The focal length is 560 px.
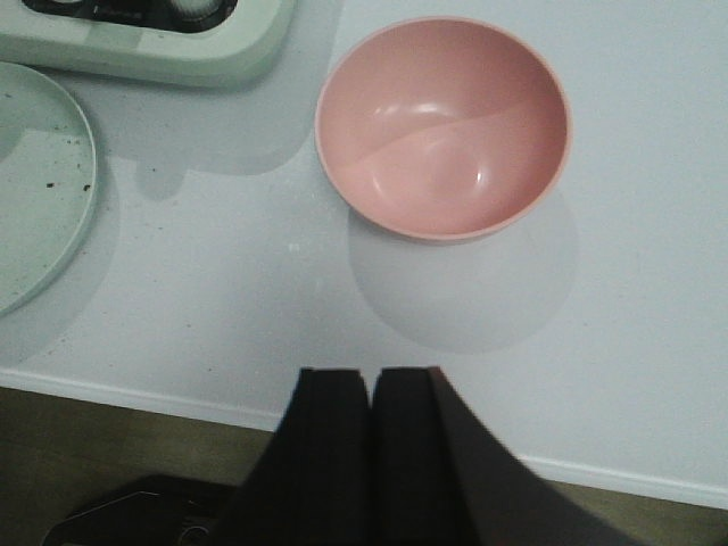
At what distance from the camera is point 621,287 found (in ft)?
1.064

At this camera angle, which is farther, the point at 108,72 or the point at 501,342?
the point at 108,72

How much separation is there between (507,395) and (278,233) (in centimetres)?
16.4

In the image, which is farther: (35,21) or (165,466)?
(165,466)

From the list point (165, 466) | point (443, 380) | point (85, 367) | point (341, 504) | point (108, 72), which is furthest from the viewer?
point (165, 466)

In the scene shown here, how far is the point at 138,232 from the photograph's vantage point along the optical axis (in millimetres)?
351

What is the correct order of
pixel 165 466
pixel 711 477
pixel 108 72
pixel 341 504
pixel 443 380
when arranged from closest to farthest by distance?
pixel 341 504 → pixel 443 380 → pixel 711 477 → pixel 108 72 → pixel 165 466

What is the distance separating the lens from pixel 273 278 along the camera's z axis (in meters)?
0.337

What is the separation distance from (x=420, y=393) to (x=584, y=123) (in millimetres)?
311

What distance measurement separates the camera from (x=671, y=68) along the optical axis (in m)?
0.369

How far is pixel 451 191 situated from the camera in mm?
335

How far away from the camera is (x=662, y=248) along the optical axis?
33.0 centimetres

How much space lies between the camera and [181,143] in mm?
370

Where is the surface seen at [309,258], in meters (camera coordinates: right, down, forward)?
(-0.031, -0.001, 0.340)

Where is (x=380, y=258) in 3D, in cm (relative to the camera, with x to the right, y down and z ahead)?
(1.2, -0.1, 33.7)

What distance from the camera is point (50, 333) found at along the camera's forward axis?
33.3cm

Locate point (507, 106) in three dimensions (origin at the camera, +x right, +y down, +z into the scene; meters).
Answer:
(0.085, -0.089, 0.326)

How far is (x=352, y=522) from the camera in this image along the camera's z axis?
0.229 ft

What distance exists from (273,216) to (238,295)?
0.177 feet

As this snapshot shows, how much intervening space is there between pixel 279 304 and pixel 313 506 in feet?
0.864

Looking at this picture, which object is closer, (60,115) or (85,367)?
(85,367)

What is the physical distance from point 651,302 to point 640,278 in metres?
0.015

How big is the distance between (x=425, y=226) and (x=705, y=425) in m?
0.181
